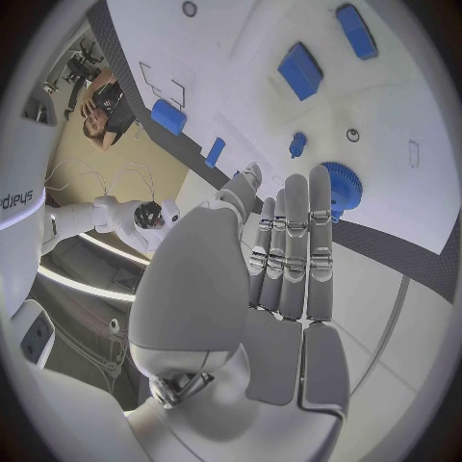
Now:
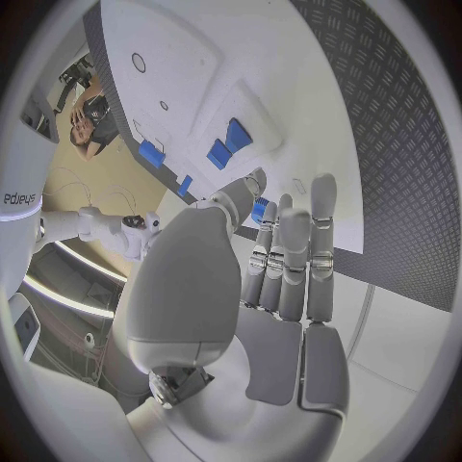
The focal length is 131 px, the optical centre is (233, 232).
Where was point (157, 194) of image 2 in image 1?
[177, 177]
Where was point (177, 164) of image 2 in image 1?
[204, 123]
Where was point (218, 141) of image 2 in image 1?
[299, 49]
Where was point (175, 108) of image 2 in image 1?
[210, 6]
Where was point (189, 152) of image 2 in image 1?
[224, 97]
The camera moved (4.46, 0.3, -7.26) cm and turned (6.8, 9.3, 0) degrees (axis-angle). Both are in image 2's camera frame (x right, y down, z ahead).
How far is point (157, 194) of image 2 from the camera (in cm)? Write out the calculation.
Match in image 1: (177, 177)
Lens distortion: too large to triangulate
Depth by eye ≈ 196.6 cm
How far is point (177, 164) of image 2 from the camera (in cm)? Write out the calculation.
Match in image 1: (204, 123)
Lens distortion: too large to triangulate
Depth by eye ≈ 27.1 cm
